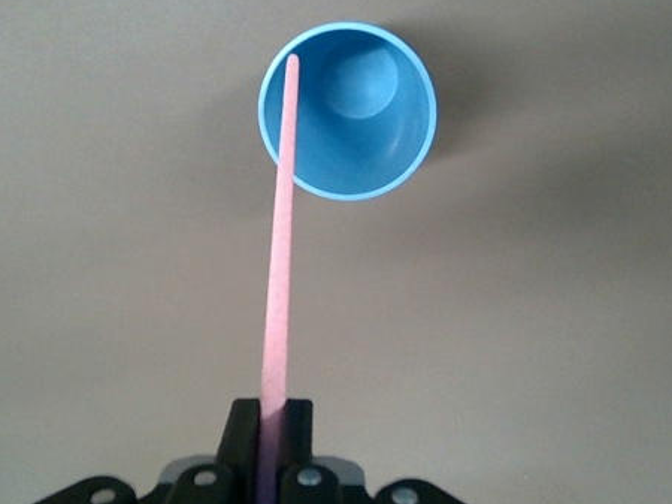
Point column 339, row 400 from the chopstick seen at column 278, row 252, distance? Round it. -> 29 cm or so.
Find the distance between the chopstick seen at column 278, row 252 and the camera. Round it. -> I'd estimate 19 cm.
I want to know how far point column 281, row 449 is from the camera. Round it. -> 13 cm from the camera.
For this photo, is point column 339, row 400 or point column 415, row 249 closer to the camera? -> Pretty sure it's point column 415, row 249.
